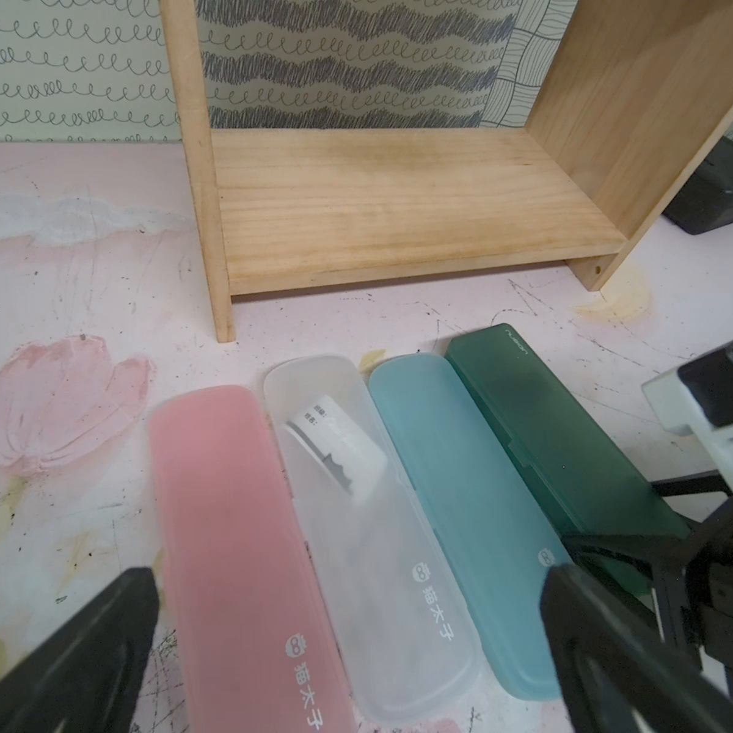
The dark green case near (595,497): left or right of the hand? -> right
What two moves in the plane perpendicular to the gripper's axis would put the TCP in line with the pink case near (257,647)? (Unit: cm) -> 4.8 cm left, 13.6 cm down
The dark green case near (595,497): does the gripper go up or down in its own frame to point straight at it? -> down
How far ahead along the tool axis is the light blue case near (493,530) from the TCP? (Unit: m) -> approx. 0.124 m
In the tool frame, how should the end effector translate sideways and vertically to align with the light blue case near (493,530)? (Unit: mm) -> 92 mm right, 123 mm down
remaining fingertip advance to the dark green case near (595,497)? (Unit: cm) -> approx. 14.3 cm
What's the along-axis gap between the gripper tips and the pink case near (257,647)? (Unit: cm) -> approx. 6.5 cm
